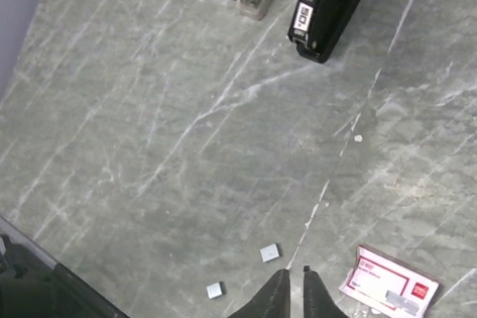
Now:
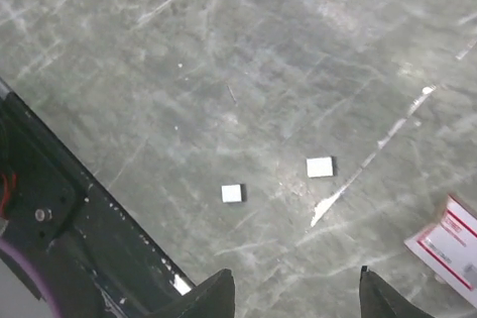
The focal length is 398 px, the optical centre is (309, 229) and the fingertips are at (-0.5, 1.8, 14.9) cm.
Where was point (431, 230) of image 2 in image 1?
[353, 274]
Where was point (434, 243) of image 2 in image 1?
[358, 283]
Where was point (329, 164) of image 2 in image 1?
[275, 249]
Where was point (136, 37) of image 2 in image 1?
[138, 202]
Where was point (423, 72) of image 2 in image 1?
[321, 170]
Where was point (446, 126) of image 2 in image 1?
[345, 200]
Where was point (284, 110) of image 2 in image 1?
[239, 221]
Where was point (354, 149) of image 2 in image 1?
[290, 234]
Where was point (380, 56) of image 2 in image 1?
[292, 169]
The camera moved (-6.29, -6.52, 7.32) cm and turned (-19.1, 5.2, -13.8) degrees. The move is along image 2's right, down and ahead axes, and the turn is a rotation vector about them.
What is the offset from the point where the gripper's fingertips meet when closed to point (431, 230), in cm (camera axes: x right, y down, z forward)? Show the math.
Match in image 1: (353, 274)
Lens distortion: small
Without the rotation = (353, 274) rotated by (19.1, -5.2, 13.8) degrees = (321, 146)
Parallax in x = 321 - 431 = -110 px
Pixels from centre = 321 - 309 = 12 px
Depth = (focal length * move right - pixels from centre * move ahead) / parallax = (398 * (-6.29) - 12 * 7.32) / (-110) = (-2503.42 - 87.84) / (-110) = -2591.26 / (-110) = 23.6 cm
Right of the camera = (x - centre x) * depth / focal length = (431 - 309) * 23.6 / 398 = 7.2 cm
Down from the camera = (y - centre y) * depth / focal length = (230 - 229) * 23.6 / 398 = 0.1 cm
From the fingertips = (right, down, depth) - fingertips = (7.2, 0.1, 23.6) - (-0.5, 1.8, 14.9) = (7.7, -1.7, 8.7) cm
Is that point where the fingertips would close? no
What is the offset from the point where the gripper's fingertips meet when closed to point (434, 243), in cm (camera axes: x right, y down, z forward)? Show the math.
Match in image 1: (358, 283)
Lens distortion: small
Without the rotation = (358, 283) rotated by (19.1, -5.2, 13.8) degrees = (324, 156)
Parallax in x = 324 - 434 = -110 px
Pixels from centre = 324 - 309 = 15 px
Depth = (focal length * move right - pixels from centre * move ahead) / parallax = (398 * (-6.29) - 15 * 7.32) / (-110) = (-2503.42 - 109.8) / (-110) = -2613.22 / (-110) = 23.8 cm
Right of the camera = (x - centre x) * depth / focal length = (434 - 309) * 23.8 / 398 = 7.5 cm
Down from the camera = (y - centre y) * depth / focal length = (243 - 229) * 23.8 / 398 = 0.8 cm
From the fingertips = (right, down, depth) - fingertips = (7.5, 0.8, 23.8) - (-0.5, 1.8, 14.9) = (8.0, -1.0, 8.9) cm
Is that point where the fingertips would close? no
